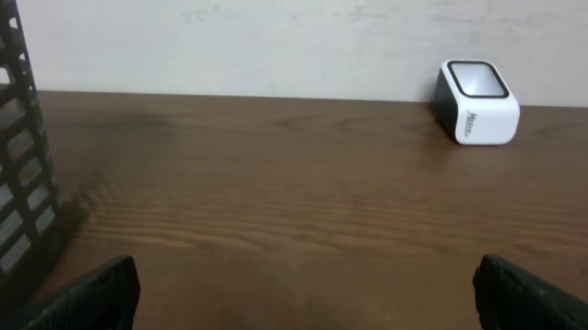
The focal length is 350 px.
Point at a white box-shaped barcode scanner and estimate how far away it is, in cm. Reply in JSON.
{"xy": [478, 107], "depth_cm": 46.2}
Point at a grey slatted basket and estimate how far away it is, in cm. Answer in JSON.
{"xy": [5, 187], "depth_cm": 23.5}
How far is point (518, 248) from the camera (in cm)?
32.6
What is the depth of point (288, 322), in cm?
26.0
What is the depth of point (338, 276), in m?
0.296
